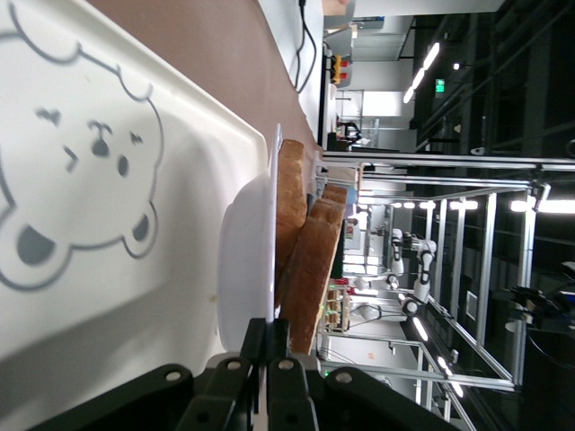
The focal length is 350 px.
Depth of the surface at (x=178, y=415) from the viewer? 10.9 cm
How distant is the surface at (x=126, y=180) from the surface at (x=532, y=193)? 155.5 cm
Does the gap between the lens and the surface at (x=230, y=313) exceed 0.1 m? yes
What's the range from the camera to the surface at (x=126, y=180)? 18.5 cm
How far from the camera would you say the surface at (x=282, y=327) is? 15.1 cm
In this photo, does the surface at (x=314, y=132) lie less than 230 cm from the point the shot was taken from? yes
